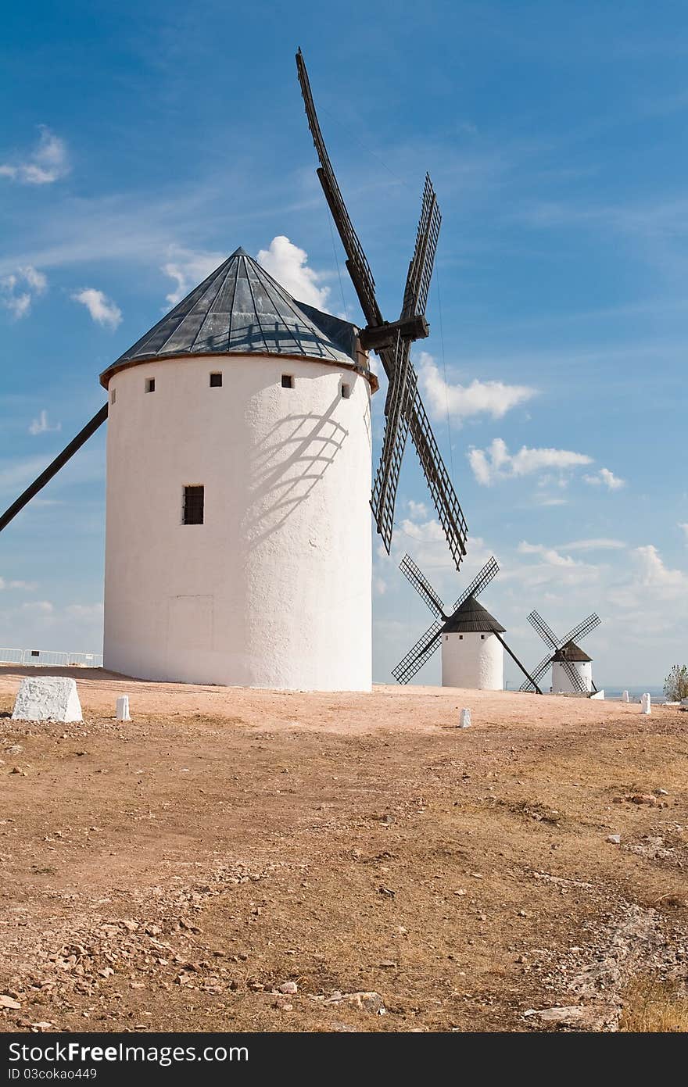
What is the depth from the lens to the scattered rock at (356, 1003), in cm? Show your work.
Edge pixels: (324, 1001), (386, 1012)
True span across the line of sight ≈ 37.7 cm
Apparent span = √((386 - 324)² + (1012 - 1001)²) = 63 px
Focal length ≈ 1040 px
Depth = focal length · true span / apparent span = 1040 · 37.7 / 63 = 622.3 cm
